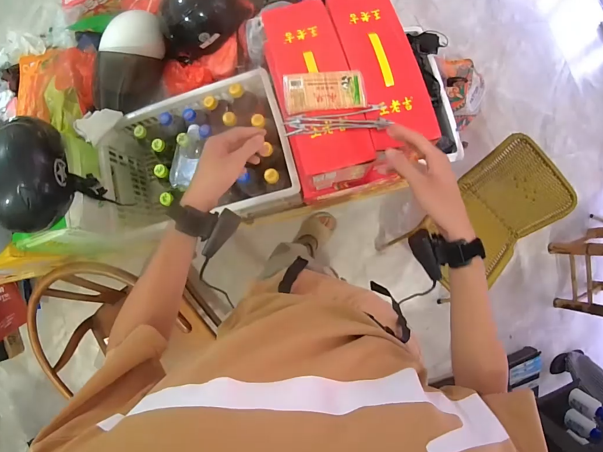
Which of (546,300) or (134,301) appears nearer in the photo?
(134,301)

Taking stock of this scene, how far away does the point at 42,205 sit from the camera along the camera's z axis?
570 millimetres

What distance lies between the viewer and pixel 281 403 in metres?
0.25

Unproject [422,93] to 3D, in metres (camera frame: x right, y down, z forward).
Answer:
(0.213, -0.223, 0.564)

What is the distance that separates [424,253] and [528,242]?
1.39 meters

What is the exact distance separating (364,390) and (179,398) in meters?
0.16

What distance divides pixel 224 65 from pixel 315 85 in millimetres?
444

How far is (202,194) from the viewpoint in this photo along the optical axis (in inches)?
17.64

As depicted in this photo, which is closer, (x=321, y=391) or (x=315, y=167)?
(x=321, y=391)

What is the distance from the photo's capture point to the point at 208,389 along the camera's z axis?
249 mm

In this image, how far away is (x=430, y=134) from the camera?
22.47 inches

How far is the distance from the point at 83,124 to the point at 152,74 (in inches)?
9.32

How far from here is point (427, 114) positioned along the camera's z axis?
566 mm

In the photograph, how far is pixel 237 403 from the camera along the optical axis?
9.50 inches

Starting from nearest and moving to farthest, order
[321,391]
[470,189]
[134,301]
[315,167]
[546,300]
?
1. [321,391]
2. [134,301]
3. [315,167]
4. [470,189]
5. [546,300]

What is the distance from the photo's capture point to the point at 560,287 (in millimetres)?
1451

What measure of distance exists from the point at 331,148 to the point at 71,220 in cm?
55.6

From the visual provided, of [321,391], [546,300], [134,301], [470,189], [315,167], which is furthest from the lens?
[546,300]

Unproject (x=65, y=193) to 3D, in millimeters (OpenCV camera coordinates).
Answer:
(-486, -61, 623)

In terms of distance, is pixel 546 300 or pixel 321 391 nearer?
pixel 321 391

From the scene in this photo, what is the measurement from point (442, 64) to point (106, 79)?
1311mm

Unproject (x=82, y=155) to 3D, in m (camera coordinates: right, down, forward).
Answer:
(-0.510, -0.162, 0.714)

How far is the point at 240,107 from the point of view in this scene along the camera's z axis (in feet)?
2.89
